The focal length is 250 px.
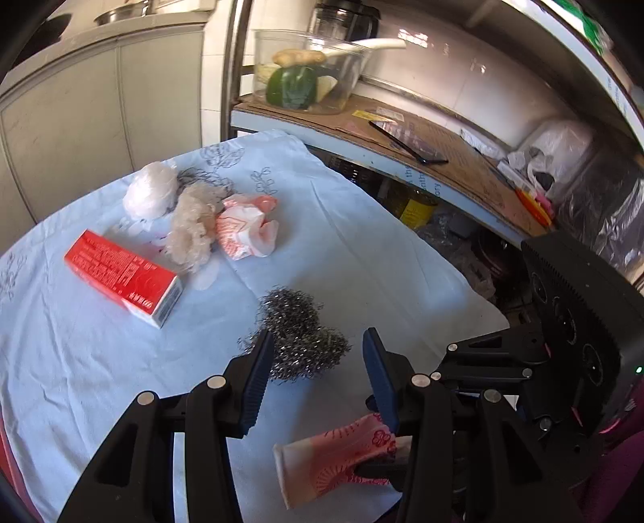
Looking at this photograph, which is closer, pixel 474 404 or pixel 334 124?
pixel 474 404

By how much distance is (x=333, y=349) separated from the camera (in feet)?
0.477

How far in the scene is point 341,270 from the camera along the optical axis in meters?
0.233

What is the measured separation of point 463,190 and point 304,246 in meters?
0.297

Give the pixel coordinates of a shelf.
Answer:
(469,169)

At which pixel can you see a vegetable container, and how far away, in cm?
(306, 81), 32.9 cm

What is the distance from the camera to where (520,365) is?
0.110 m

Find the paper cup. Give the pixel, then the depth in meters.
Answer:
(335, 454), 0.108 meters

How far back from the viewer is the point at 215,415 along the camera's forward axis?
0.061 metres

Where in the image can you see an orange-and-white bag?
[245, 229]

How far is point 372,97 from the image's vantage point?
0.603m

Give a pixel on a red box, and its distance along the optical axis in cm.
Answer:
(120, 277), 15.3 cm

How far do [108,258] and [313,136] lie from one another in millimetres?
358

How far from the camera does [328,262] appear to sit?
235 mm

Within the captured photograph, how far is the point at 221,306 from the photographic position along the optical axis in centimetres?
18.8

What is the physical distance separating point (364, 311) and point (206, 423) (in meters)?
0.169

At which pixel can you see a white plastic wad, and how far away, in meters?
[151, 194], 0.194 meters

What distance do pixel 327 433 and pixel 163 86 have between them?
39.59 inches

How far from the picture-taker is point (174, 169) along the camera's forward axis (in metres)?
0.223

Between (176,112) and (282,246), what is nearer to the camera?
(282,246)

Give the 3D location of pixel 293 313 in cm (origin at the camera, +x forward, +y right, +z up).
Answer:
(16.1, -1.7, -2.6)

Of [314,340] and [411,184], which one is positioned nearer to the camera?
[314,340]

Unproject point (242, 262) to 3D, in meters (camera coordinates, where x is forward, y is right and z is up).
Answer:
(0.217, -0.070, 0.010)
